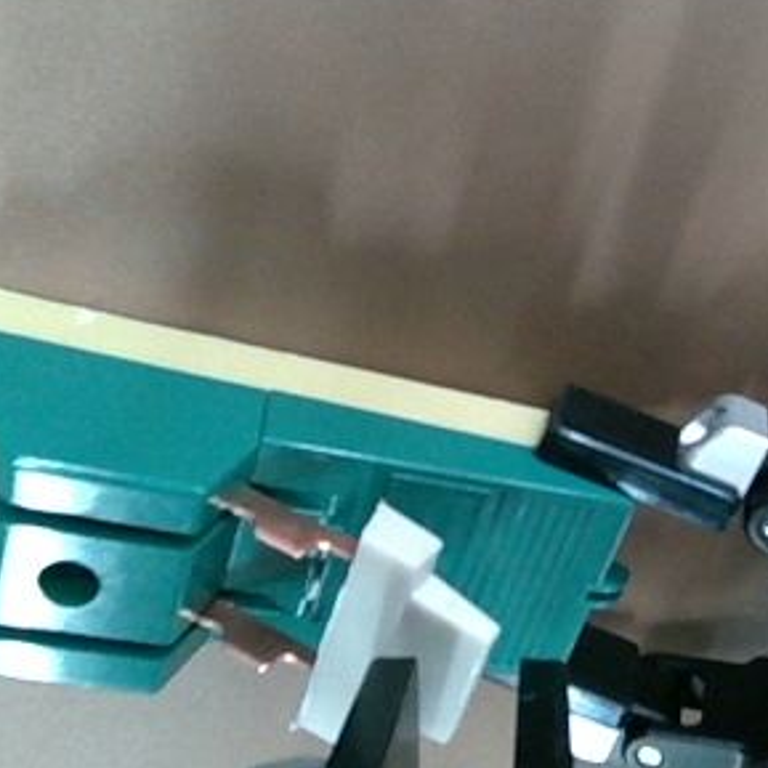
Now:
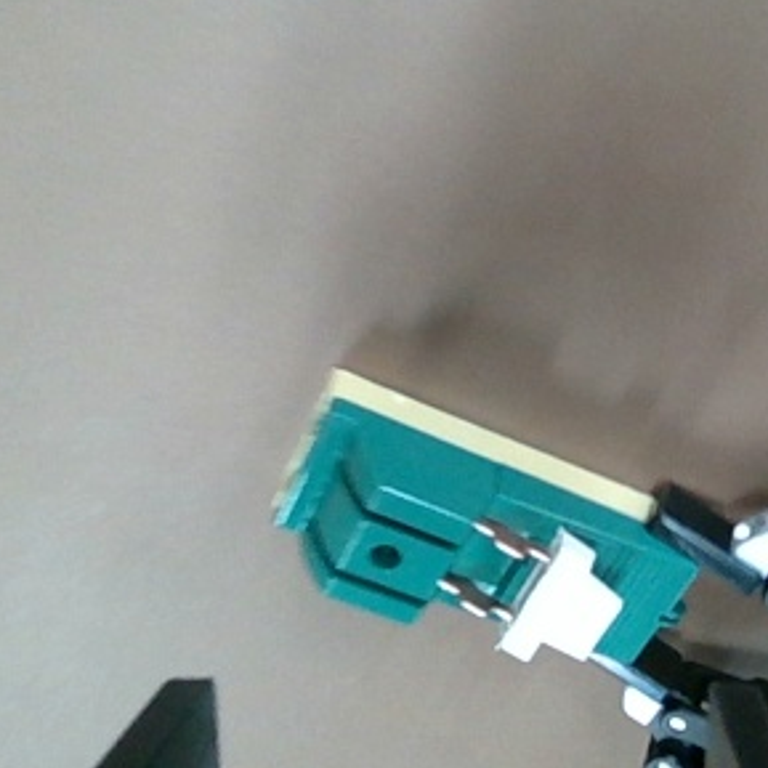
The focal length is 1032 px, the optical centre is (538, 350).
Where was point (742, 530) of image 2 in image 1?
[693, 430]
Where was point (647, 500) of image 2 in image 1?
[533, 414]
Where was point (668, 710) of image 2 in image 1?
[632, 738]
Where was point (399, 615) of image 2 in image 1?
[135, 679]
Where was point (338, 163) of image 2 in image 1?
out of view
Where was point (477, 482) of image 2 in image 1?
[226, 425]
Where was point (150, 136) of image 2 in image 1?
out of view
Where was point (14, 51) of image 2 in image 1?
out of view
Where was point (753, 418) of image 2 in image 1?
[677, 252]
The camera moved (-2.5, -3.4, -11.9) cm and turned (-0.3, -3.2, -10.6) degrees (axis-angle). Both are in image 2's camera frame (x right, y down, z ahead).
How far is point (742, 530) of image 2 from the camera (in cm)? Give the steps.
Match in image 1: (693, 430)
Lens distortion: small
Without the rotation = (693, 430) rotated by (0.3, 3.2, 10.6) degrees = (735, 458)
Shift in y = 458 − 530 = -72 px
Pixels from centre = 458 − 350 = 108 px
Depth = (focal length × move down − pixels from centre × move ahead) ÷ shift = (1032 × (-3.4) − 108 × (-11.9)) ÷ (-72) = (-3508.8 − (-1285.2)) ÷ (-72) = -2223.6 ÷ (-72) = 30.9 cm
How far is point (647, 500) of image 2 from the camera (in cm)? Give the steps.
Match in image 1: (533, 414)
Lens distortion: small
Without the rotation = (533, 414) rotated by (0.3, 3.2, 10.6) degrees = (579, 412)
Shift in y = 412 − 500 = -88 px
Pixels from centre = 412 − 350 = 62 px
Depth = (focal length × move down − pixels from centre × move ahead) ÷ shift = (1032 × (-3.4) − 62 × (-11.9)) ÷ (-88) = (-3508.8 − (-737.8)) ÷ (-88) = -2771 ÷ (-88) = 31.5 cm
